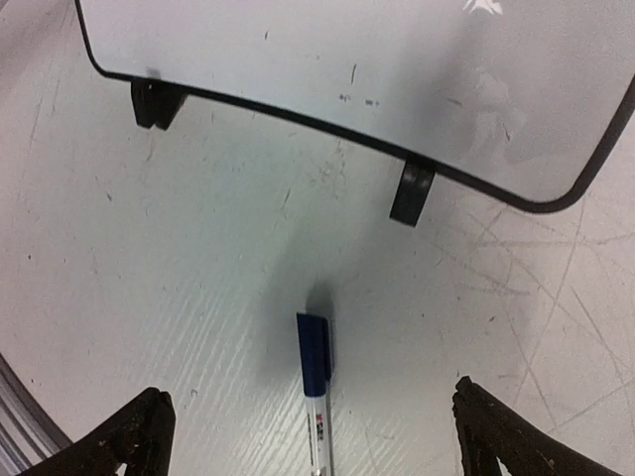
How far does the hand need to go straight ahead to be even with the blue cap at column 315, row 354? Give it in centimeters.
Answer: 5.5 centimeters or so.
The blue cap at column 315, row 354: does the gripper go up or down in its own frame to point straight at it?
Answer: Go down.
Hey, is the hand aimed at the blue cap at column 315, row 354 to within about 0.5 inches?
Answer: Nope
